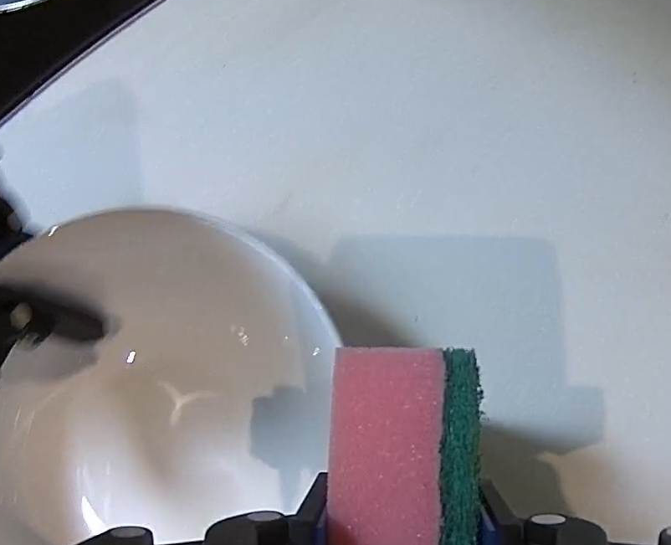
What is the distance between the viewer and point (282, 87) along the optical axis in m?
0.333

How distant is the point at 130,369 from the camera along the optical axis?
22.3 centimetres

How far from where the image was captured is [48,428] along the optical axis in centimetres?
20.8

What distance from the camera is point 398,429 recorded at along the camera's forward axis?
0.117 meters

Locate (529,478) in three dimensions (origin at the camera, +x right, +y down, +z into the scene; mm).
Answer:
(79, 84, 239)

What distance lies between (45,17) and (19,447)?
0.299 metres

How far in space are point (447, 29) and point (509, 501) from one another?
26.7 centimetres

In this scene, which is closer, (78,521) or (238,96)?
(78,521)

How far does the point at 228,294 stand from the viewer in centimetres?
20.2

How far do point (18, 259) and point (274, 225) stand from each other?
0.425 ft

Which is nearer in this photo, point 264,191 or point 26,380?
point 26,380

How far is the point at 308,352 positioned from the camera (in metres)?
0.196

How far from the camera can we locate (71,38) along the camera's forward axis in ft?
1.164

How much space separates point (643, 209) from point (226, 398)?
0.738ft

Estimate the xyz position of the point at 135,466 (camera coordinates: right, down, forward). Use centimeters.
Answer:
(-8.0, 7.4, 23.0)

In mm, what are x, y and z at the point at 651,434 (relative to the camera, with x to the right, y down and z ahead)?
(138, 70, 244)

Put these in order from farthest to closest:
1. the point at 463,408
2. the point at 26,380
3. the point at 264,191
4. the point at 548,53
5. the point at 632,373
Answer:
the point at 548,53, the point at 264,191, the point at 632,373, the point at 26,380, the point at 463,408

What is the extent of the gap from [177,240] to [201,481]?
0.098m

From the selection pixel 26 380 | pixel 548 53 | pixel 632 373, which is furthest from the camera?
pixel 548 53

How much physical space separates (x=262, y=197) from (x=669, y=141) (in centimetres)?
22.7

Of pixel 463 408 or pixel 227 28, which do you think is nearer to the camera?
pixel 463 408

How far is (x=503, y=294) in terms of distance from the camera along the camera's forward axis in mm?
276

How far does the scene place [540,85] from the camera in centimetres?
33.2
